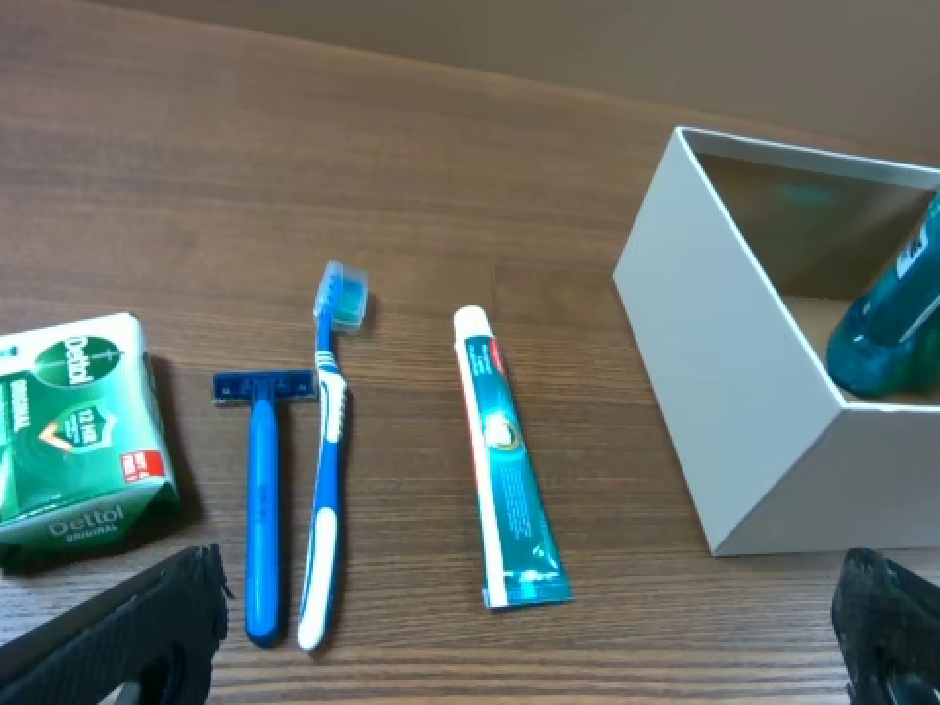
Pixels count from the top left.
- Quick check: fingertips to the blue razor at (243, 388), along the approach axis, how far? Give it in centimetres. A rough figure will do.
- 16 cm
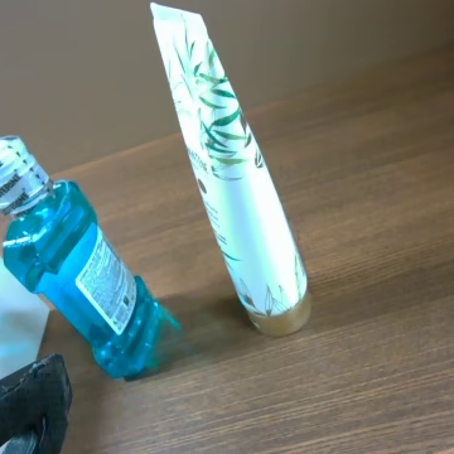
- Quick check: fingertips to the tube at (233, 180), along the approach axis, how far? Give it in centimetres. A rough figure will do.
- 13 cm
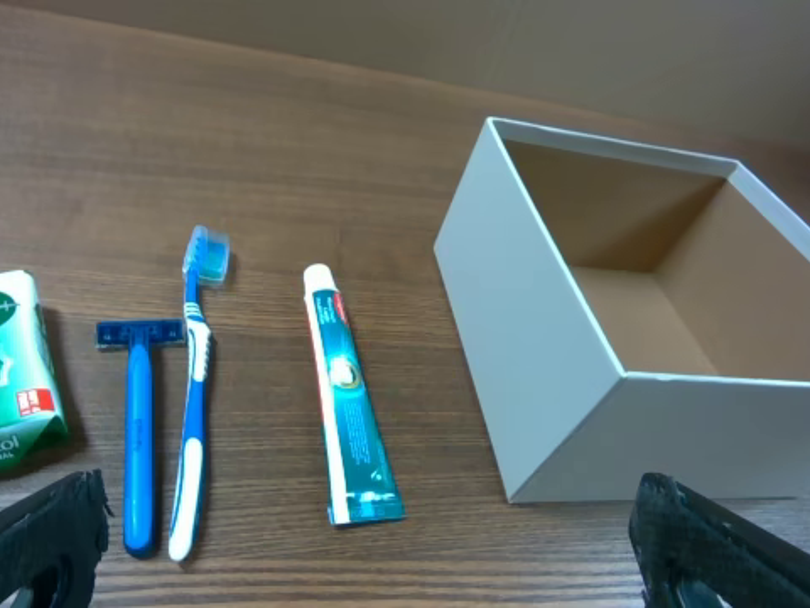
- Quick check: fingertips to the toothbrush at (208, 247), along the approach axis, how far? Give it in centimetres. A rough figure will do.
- 23 cm
